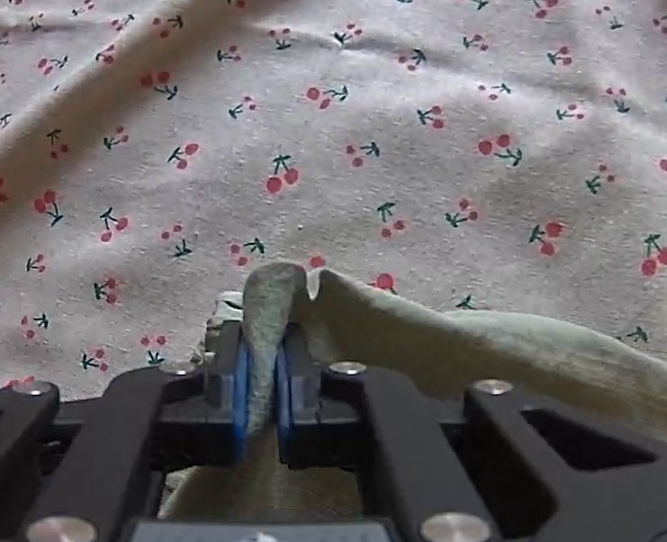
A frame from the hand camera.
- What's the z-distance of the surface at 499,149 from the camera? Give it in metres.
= 0.272
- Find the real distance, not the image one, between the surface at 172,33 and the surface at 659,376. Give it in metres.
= 0.249
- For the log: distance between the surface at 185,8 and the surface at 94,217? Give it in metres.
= 0.106
